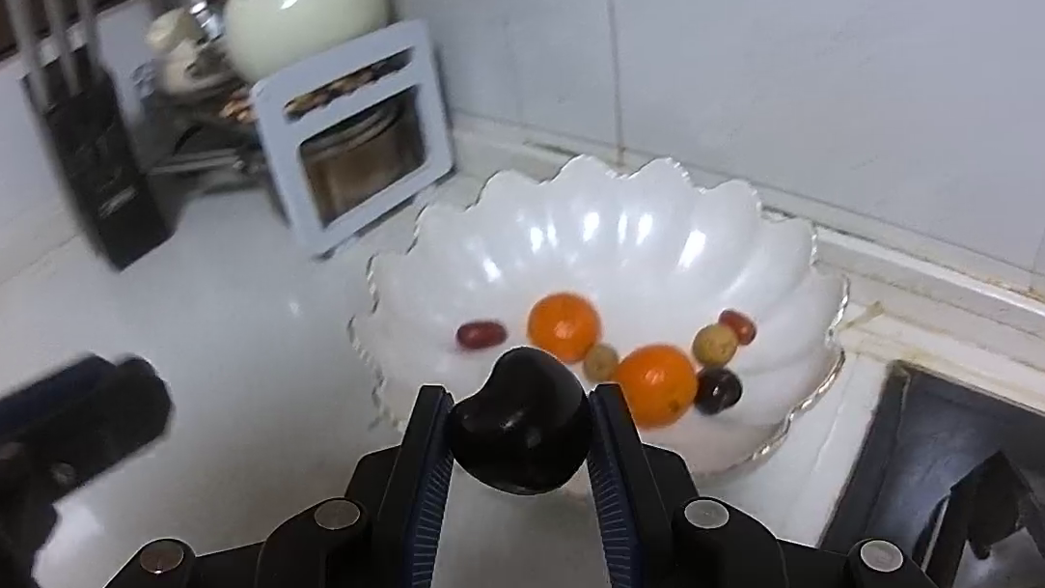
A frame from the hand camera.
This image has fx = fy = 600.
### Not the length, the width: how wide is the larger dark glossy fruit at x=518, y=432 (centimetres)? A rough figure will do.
Somewhere near 3 centimetres.

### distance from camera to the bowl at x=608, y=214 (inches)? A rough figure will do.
Close to 17 inches.

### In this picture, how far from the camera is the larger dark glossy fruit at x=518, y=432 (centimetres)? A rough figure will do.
That's 11 centimetres.

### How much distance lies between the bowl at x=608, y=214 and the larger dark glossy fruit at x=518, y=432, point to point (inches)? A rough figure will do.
13 inches

